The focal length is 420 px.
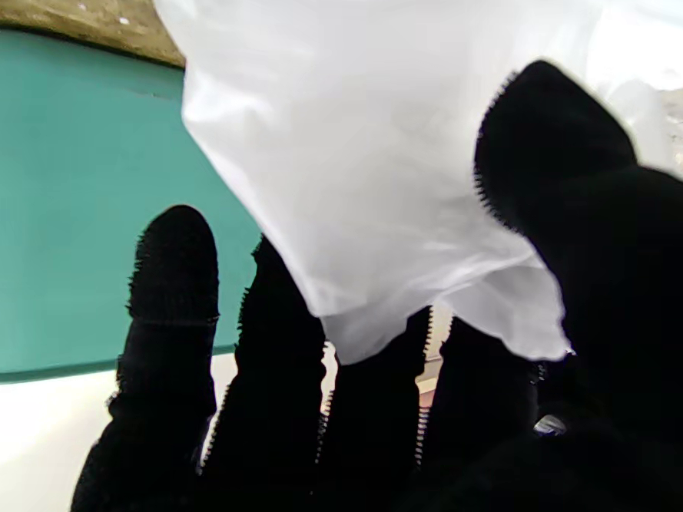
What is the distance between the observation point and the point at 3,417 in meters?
0.51

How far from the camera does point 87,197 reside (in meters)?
0.19

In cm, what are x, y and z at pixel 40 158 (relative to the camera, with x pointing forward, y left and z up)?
(17.8, 12.6, 4.1)

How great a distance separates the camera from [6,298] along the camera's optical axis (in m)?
0.18

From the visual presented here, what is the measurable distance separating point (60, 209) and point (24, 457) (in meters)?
0.52

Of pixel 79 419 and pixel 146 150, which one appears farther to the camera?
pixel 79 419

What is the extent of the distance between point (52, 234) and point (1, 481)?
52.6cm

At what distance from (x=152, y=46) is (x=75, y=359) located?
0.14 m

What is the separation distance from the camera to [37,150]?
6.97 inches

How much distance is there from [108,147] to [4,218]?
0.165ft

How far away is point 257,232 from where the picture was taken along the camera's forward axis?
239 millimetres

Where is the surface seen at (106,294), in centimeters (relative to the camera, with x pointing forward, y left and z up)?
(19.6, 10.8, -1.8)

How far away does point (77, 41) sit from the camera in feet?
0.60

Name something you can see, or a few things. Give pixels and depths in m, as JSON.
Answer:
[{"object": "teal container", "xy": [51, 206], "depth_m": 0.181}]

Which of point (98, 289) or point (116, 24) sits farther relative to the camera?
point (98, 289)

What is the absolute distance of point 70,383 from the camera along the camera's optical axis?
54.8 centimetres

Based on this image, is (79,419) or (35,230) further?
(79,419)

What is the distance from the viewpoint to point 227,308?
0.762ft
